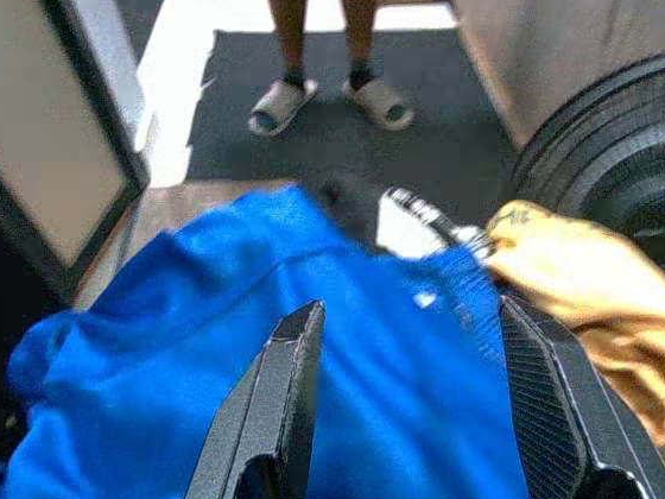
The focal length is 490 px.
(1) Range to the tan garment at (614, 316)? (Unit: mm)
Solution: 245mm, roughly.
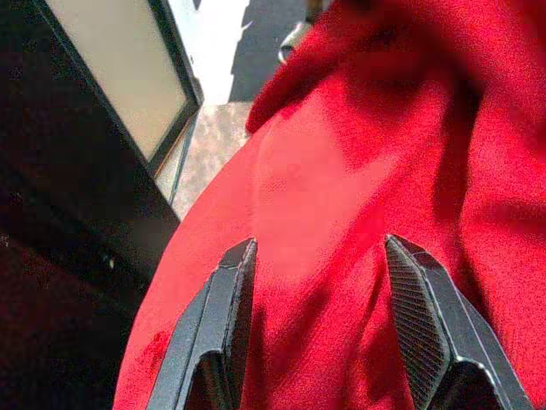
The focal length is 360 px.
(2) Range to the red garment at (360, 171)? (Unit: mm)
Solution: 127mm, roughly.
